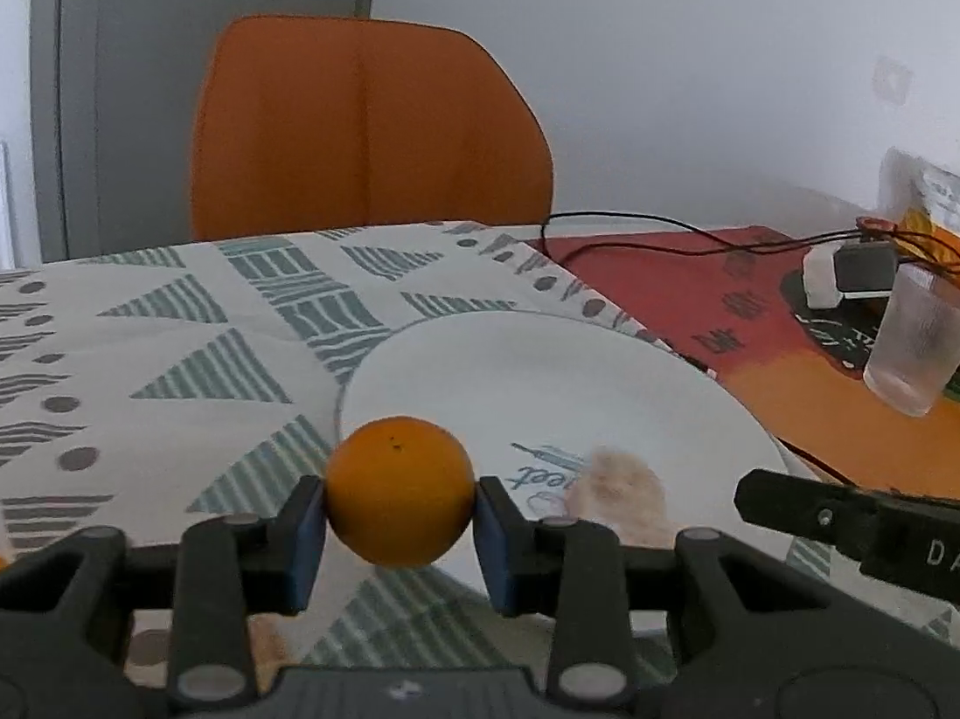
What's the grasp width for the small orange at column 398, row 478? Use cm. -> approximately 3.2 cm
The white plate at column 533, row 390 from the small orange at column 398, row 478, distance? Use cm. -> approximately 20.6 cm
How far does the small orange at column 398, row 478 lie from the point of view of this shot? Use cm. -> approximately 13.6 cm
